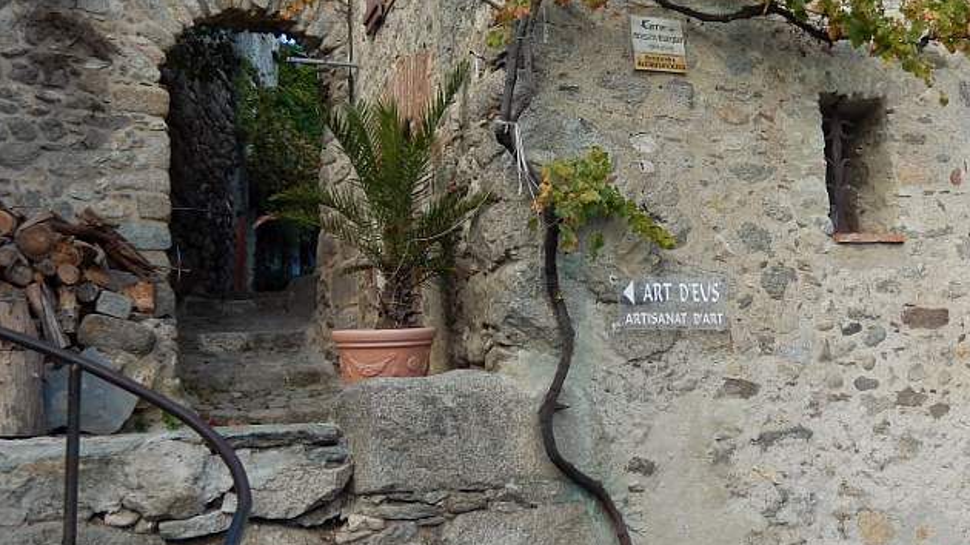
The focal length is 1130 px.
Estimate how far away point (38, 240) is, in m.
5.52
